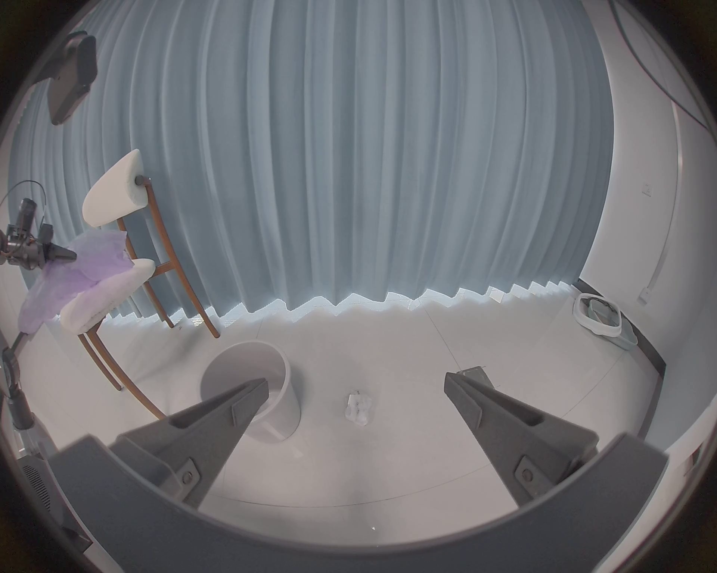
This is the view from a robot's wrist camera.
When point (355,329) and point (340,163) are compared by camera distance, the farther is point (355,329).
The z-distance from the camera to point (421,207) is 72.3 centimetres.
From the viewpoint of this photo, point (348,453) is 42.5 centimetres away.
Of point (393,441) and point (444,407), the one sitting further away is point (444,407).
The camera is separated from point (300,395) by 56.9 centimetres.
The actual distance between point (300,395) and point (355,329) is close to 35.6 centimetres.
